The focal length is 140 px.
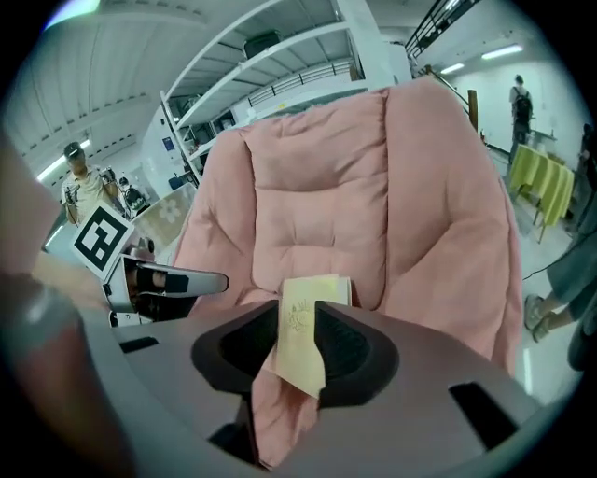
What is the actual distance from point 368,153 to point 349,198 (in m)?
0.101

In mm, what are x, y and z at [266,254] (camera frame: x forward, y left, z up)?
(382, 87, -55)

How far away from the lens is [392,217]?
8.88 inches

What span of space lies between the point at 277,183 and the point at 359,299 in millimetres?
335

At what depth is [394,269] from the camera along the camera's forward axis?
221 millimetres

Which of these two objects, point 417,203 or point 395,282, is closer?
point 417,203

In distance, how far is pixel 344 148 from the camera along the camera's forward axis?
25.5 cm

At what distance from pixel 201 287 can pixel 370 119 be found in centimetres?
40.2

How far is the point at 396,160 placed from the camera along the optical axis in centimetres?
20.5

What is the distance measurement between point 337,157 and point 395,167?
0.381 feet

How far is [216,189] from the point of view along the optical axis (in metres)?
0.346

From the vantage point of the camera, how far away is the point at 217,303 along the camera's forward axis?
1.042 feet

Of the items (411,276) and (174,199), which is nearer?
(411,276)

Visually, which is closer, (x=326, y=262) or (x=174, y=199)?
(x=326, y=262)

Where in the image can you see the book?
[316,288]

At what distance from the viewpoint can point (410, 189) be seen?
0.182 meters

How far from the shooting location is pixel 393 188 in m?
0.222

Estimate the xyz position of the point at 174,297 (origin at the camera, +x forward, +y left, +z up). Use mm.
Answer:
(127, 145, -74)
